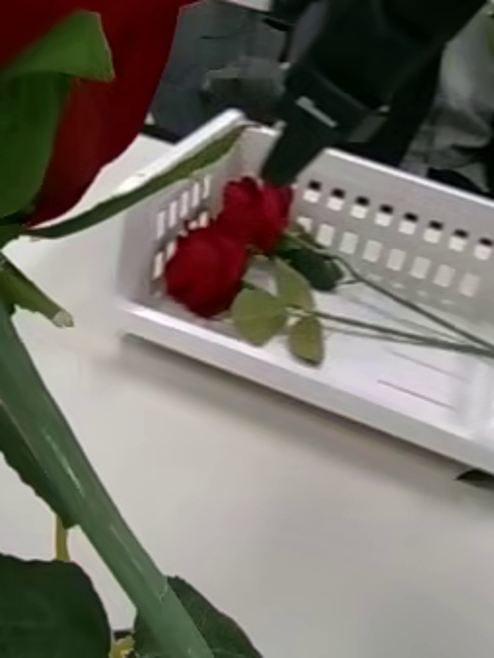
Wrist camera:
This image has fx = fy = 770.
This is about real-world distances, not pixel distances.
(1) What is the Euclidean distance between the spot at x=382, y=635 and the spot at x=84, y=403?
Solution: 10 inches.
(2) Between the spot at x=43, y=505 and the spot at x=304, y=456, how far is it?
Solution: 7 inches.
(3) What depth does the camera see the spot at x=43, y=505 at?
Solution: 18 inches.
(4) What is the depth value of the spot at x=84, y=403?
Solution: 22 inches.
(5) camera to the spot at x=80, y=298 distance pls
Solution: 26 inches.
